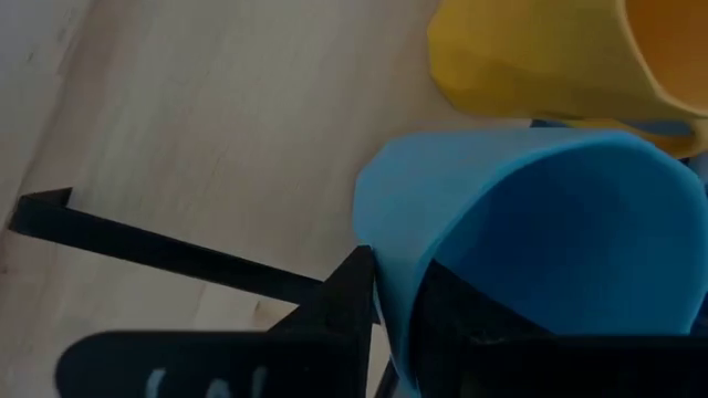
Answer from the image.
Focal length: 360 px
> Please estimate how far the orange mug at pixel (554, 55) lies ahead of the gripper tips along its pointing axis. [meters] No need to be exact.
Approximately 0.03 m.
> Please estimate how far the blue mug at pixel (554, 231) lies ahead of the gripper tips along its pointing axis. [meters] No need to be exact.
Approximately 0.03 m.
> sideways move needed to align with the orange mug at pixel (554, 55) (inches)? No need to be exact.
My estimate is 2 in right.
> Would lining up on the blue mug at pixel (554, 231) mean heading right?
Yes
